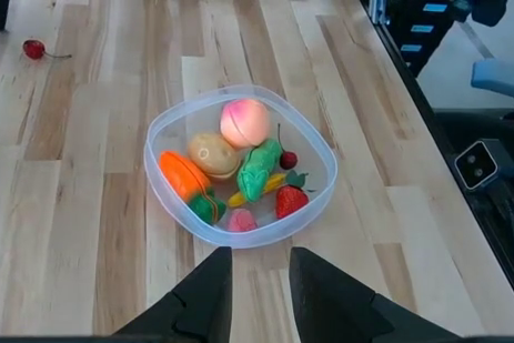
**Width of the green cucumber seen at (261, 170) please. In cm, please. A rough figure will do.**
3 cm.

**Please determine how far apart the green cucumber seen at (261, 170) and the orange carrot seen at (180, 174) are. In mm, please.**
77 mm.

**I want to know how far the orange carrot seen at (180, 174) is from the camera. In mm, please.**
337 mm.

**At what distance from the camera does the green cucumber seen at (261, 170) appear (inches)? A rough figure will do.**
14 in.

